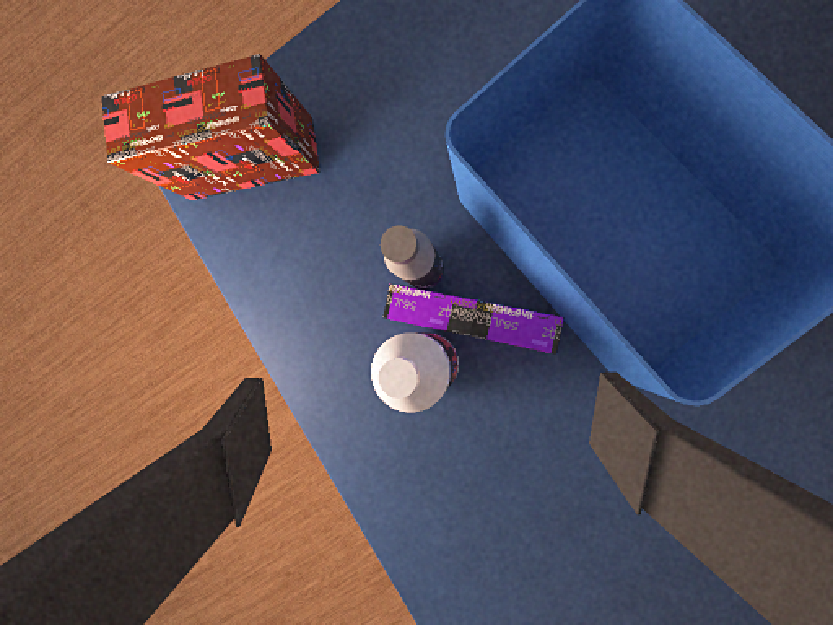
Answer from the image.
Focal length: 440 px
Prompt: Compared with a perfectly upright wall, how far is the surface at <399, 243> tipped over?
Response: 90°

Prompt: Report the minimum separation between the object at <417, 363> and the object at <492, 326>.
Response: 6 millimeters

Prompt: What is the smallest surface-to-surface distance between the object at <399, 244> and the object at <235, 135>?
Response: 149 millimeters

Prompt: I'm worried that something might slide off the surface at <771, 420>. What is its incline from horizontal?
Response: 0°

